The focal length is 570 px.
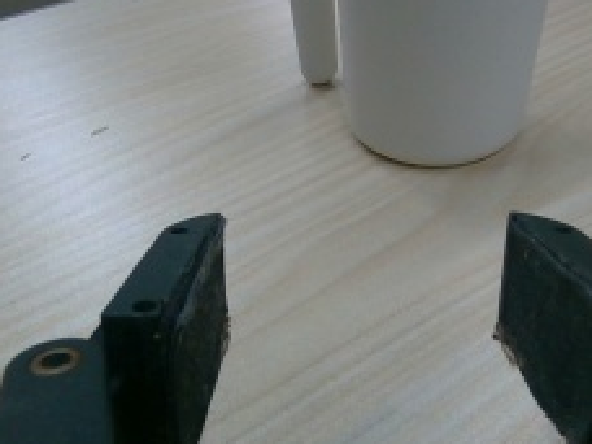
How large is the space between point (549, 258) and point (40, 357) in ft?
0.233

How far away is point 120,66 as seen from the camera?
30.6cm

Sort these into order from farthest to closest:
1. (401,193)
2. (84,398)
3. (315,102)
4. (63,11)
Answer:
1. (63,11)
2. (315,102)
3. (401,193)
4. (84,398)

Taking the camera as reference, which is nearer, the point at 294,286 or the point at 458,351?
the point at 458,351

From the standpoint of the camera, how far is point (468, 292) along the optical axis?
16.0 centimetres

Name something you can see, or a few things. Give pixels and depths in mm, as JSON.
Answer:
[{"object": "cup", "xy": [437, 19], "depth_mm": 166}]

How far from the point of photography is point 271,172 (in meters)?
0.216

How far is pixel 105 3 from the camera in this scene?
1.290 feet

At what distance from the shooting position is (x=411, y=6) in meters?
0.166

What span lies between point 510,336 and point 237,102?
19.2 centimetres

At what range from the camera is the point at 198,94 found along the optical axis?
0.273 m

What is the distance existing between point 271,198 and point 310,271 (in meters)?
0.041

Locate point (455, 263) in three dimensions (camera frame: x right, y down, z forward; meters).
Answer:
(0.048, 0.013, 0.169)

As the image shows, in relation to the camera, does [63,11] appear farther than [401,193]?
Yes

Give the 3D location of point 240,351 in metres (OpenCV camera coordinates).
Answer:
(-0.015, 0.035, 0.154)

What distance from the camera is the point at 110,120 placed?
26.2 cm

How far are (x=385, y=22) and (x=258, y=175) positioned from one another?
2.93 inches

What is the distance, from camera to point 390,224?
7.31 inches
